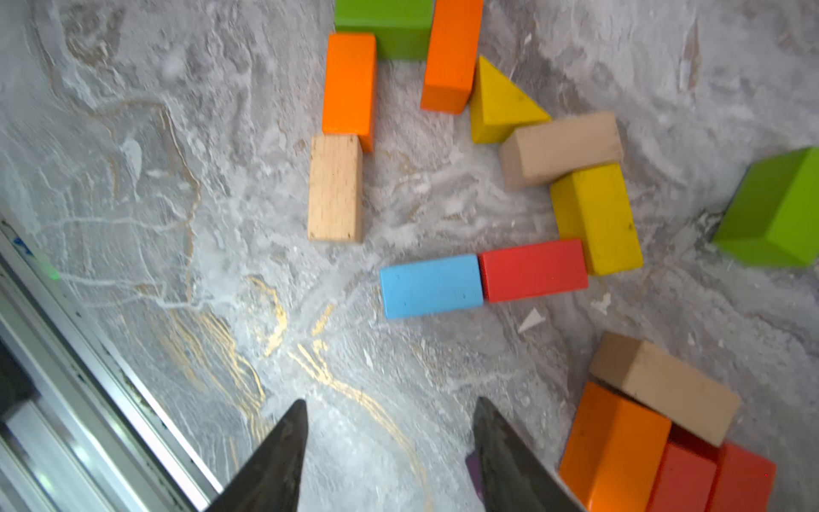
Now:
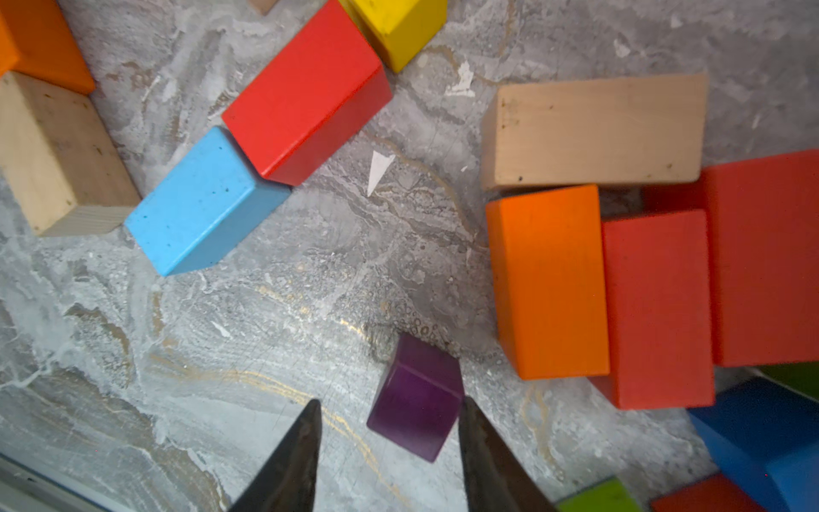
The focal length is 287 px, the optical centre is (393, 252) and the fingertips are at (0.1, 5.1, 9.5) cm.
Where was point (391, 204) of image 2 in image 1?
[529, 345]
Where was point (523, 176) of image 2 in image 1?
[637, 394]
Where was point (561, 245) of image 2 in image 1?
[642, 444]
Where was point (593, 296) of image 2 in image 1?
[647, 483]
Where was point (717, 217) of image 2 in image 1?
[721, 473]
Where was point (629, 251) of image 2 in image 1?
[674, 466]
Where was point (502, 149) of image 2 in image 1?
[633, 373]
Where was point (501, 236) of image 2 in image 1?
[611, 419]
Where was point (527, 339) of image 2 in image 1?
[601, 488]
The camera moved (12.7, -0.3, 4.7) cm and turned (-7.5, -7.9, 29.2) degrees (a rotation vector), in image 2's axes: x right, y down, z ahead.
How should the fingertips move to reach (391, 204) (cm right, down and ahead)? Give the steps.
Same point in image 1: (529, 345)
Lens distortion: small
Corrected for the turn = (529, 345) rotated by (7.5, 7.9, -29.2) degrees = (598, 220)
Disparity in x = 598 - 391 = 207 px
Pixels from centre = 598 - 393 = 205 px
Depth = (focal length * move right - pixels from centre * move ahead) / disparity = (287 * 12.7 - 205 * 4.7) / 207 = (3644.9 - 963.5) / 207 = 2681.4 / 207 = 13.0 cm
Right of the camera: about -0.1 cm
Down from the camera: about -2.0 cm
From the fingertips = (right, down, depth) - fingertips = (-0.1, -2.0, 13.0) - (0.1, 5.1, 9.5) = (-0.2, -7.1, 3.5) cm
Between the fingers? no
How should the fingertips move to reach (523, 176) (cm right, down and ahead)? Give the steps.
Same point in image 1: (637, 394)
Lens distortion: small
Corrected for the turn = (637, 394) rotated by (7.5, 7.9, -29.2) degrees = (741, 208)
Disparity in x = 741 - 523 = 218 px
Pixels from centre = 741 - 393 = 348 px
Depth = (focal length * move right - pixels from centre * move ahead) / disparity = (287 * 12.7 - 348 * 4.7) / 218 = (3644.9 - 1635.6) / 218 = 2009.3 / 218 = 9.2 cm
Right of the camera = (x - centre x) * depth / focal length = (523 - 393) * 9.2 / 287 = 4.2 cm
Down from the camera = (y - centre y) * depth / focal length = (176 - 252) * 9.2 / 287 = -2.4 cm
From the fingertips = (right, down, depth) - fingertips = (4.2, -2.4, 9.2) - (0.1, 5.1, 9.5) = (4.1, -7.5, -0.3) cm
Between the fingers? no
